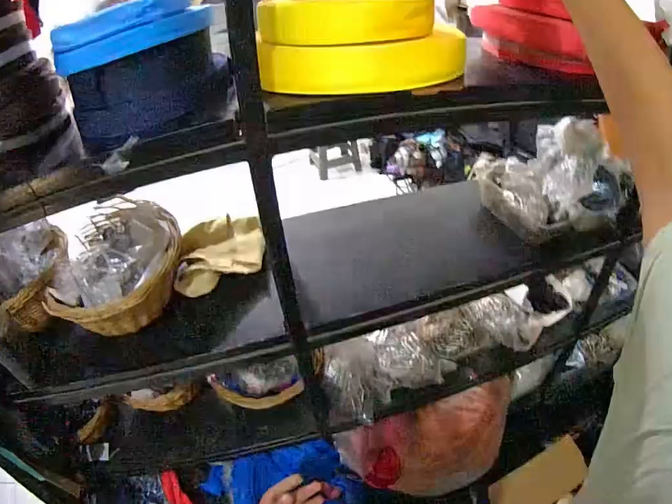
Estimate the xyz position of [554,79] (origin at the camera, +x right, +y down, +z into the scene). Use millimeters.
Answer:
(256, -210, 401)

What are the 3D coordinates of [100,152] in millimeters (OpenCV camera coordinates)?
(-200, -82, 289)

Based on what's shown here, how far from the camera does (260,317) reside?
0.51 metres

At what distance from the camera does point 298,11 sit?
0.31 m

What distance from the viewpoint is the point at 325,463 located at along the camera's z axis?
2.233 feet

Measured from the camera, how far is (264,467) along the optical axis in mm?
671

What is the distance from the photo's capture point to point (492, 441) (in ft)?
2.54

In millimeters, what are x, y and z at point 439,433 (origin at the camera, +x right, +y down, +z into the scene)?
(196, 360, 721)

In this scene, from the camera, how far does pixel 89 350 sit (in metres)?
0.53

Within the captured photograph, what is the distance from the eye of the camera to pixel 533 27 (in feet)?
1.26

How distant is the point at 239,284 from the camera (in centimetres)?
53.2

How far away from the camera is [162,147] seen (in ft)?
0.97
